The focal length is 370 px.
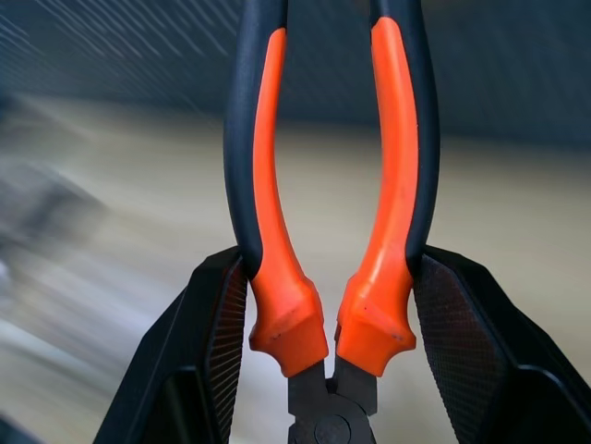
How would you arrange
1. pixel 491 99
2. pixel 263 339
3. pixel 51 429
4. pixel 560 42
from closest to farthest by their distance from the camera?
pixel 263 339
pixel 560 42
pixel 491 99
pixel 51 429

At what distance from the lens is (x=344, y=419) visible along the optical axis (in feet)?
0.285

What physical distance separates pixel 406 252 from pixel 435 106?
0.036m

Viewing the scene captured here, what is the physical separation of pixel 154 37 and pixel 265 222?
0.265 m

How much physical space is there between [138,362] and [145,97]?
35.2 centimetres

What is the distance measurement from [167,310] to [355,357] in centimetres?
4.5

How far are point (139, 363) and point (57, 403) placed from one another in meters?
0.300

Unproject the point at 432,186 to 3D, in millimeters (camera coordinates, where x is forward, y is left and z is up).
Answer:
(87, -34, 8)

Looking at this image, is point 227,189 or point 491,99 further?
point 491,99

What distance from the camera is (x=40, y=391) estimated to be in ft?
0.978

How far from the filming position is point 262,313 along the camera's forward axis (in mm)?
87

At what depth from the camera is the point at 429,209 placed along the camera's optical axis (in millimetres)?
87

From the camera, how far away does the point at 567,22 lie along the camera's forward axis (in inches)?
6.49

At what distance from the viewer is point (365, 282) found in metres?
0.087

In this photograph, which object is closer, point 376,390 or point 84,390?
point 376,390

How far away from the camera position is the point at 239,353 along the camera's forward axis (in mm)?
83

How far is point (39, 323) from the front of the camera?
1.126 feet

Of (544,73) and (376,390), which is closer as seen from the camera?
(376,390)

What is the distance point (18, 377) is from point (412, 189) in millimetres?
376

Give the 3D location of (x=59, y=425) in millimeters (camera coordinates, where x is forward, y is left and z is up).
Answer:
(276, 177, -157)

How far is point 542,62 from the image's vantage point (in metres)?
0.185

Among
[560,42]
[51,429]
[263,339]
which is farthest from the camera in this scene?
[51,429]

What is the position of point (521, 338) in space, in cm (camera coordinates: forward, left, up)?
(6.1, -3.9, -2.0)
